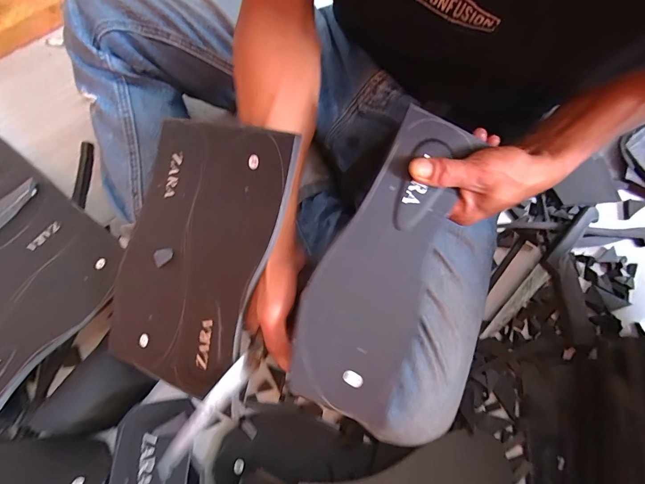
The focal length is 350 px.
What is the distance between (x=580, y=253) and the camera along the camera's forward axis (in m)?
0.51

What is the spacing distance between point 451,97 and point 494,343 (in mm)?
347

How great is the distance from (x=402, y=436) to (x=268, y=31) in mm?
383

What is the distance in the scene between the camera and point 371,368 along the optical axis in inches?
11.45

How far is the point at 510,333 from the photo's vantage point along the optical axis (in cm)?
46.7

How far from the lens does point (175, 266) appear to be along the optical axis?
0.36 meters

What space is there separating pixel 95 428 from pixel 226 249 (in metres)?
0.27

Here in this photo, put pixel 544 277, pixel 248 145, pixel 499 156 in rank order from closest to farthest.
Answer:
pixel 499 156 < pixel 248 145 < pixel 544 277

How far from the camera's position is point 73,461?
0.35 m

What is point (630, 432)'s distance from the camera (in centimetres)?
34.8

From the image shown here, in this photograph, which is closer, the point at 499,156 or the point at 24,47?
the point at 499,156

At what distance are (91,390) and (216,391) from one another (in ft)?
0.58

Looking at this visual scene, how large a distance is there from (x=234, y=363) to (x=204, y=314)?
0.191 feet

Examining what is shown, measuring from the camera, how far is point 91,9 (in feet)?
1.27

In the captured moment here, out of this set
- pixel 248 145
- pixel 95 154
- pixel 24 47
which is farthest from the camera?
pixel 24 47

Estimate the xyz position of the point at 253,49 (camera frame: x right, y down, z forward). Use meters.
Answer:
(-0.061, -0.169, 0.307)

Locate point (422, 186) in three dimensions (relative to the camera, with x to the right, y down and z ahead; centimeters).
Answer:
(8.5, -4.7, 29.6)

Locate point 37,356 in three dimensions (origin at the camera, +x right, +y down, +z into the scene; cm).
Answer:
(-32.9, 13.2, 40.2)

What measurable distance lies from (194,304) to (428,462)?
11.76 inches

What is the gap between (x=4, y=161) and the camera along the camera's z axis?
0.51 metres

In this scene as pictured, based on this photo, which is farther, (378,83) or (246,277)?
(378,83)

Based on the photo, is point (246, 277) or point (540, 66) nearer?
point (246, 277)

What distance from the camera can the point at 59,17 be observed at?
2.019ft
